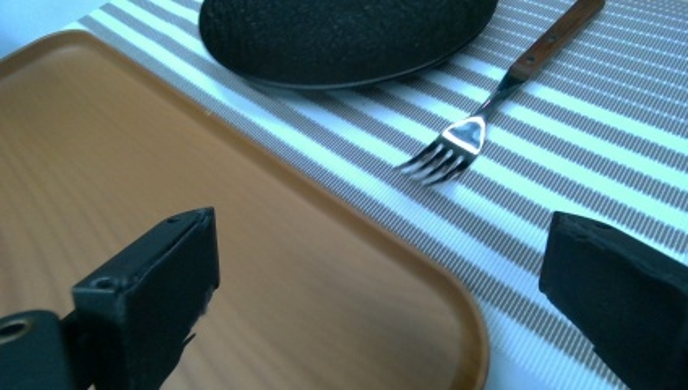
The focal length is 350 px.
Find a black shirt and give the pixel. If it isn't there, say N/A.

N/A

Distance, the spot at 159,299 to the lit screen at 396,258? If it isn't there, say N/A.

N/A

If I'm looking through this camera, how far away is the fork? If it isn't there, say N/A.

0.204 metres

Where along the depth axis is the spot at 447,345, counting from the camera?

0.137 metres

